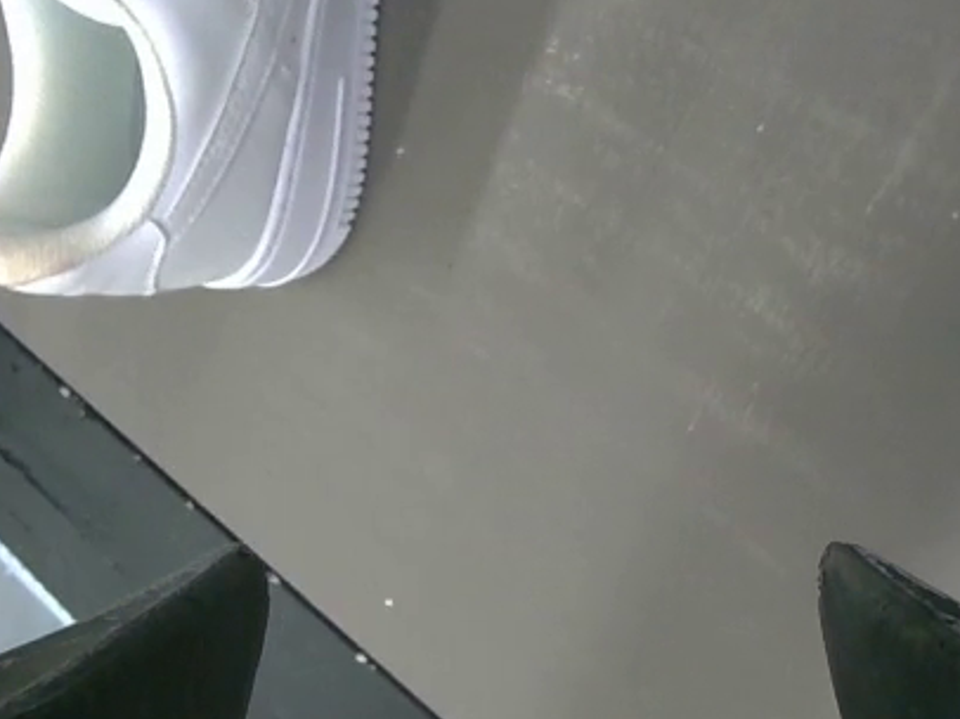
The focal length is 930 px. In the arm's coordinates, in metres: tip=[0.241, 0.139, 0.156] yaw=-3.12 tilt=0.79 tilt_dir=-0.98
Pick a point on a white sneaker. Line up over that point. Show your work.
White sneaker: at (190, 3)
Spot straight below the gripper: (783, 408)
Error right in the image ~ -0.138 m
Error up in the image ~ 0.108 m
Image right, in the arm's axes = (cos(yaw), sin(yaw)) = (cos(-3.12), sin(-3.12)) = (-1.000, -0.022)
Image up, in the arm's axes = (-sin(yaw), cos(yaw)) = (0.022, -1.000)
Move = error right * image right + error up * image up = -0.138 * (-1.000, -0.022) + 0.108 * (0.022, -1.000) = (0.140, -0.105) m
Target = tip + move = (0.241, 0.139) + (0.140, -0.105) = (0.381, 0.034) m
Distance to move = sqrt(0.140**2 + (-0.105)**2) = 0.175 m
Lined up before moving (within 0.02 m)? 0.175 >= 0.02, so no
